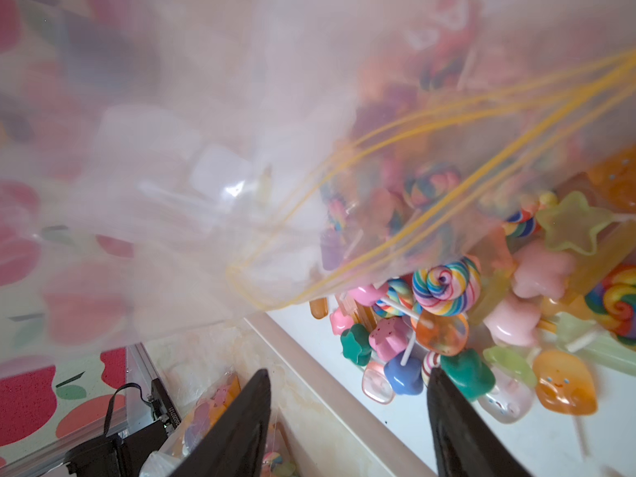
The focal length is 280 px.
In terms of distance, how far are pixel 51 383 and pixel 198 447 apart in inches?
32.34

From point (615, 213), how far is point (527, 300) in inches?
1.68

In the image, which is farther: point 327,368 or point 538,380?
point 327,368

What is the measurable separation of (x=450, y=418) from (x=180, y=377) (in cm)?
48.2

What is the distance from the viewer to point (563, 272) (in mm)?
93

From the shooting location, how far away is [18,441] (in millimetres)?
652

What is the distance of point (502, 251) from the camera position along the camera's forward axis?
10.5 cm

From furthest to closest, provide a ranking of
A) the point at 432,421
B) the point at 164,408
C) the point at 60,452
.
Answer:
1. the point at 60,452
2. the point at 164,408
3. the point at 432,421

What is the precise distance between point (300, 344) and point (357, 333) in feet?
0.239

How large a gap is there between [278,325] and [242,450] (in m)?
0.179

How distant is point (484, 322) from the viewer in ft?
0.391

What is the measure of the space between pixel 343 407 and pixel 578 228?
0.184 m

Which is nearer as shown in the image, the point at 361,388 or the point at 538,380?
the point at 538,380

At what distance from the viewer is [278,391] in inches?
10.53

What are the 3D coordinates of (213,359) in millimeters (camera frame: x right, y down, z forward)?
(-127, 140, 365)

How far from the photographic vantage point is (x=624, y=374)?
94 mm

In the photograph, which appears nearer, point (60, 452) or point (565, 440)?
point (565, 440)

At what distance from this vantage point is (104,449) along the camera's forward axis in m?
0.438

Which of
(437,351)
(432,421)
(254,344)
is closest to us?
(432,421)

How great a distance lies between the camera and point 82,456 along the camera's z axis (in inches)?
16.65

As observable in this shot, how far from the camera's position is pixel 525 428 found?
12.1 cm

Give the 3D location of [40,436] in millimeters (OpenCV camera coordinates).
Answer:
(-592, 397, 677)

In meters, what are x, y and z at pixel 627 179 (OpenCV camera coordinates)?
(0.104, -0.018, 0.081)
